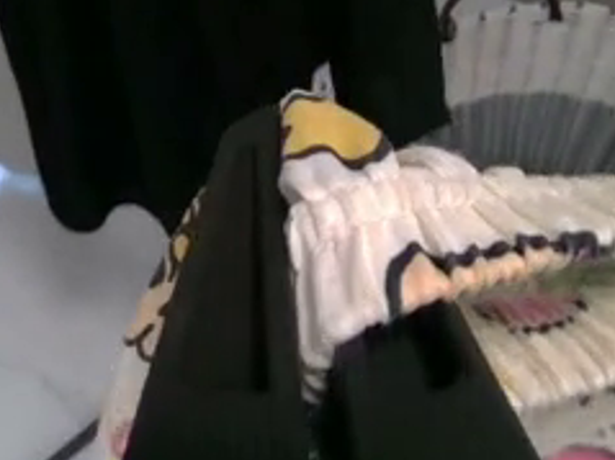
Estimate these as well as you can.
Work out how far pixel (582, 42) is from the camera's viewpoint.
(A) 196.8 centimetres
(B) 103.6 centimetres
(B) 103.6 centimetres
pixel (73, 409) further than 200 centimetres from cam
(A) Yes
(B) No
(B) No
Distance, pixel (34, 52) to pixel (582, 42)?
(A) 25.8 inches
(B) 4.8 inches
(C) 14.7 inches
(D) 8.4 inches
(A) 25.8 inches
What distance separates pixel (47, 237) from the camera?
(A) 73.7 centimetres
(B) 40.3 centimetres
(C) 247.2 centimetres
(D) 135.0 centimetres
(D) 135.0 centimetres
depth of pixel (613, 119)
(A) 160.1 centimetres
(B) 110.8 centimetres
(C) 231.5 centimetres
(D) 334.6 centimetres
(B) 110.8 centimetres
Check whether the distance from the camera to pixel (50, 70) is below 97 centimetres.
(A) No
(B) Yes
(B) Yes
